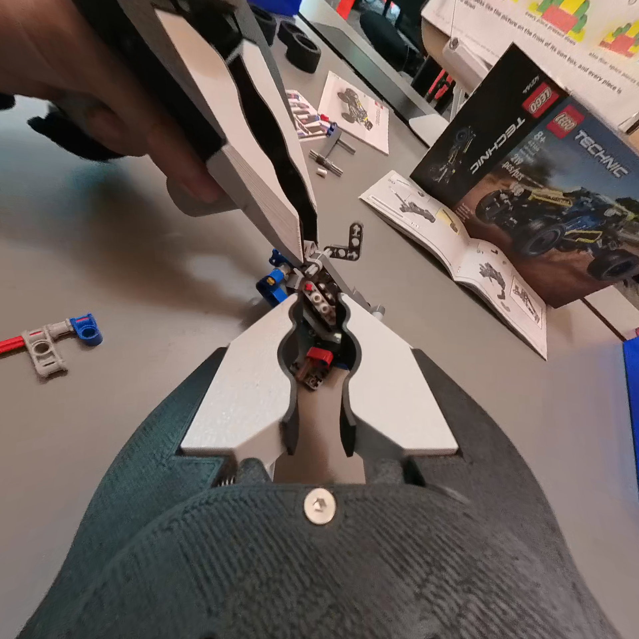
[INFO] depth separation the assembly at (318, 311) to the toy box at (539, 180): 0.126 m
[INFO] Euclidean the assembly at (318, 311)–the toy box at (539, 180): 0.297 m
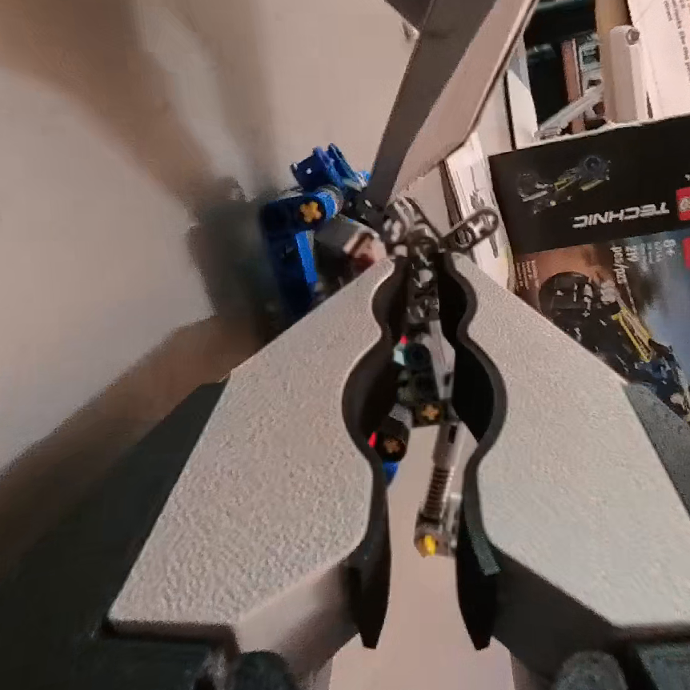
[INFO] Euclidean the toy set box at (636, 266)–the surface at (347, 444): 0.368 m
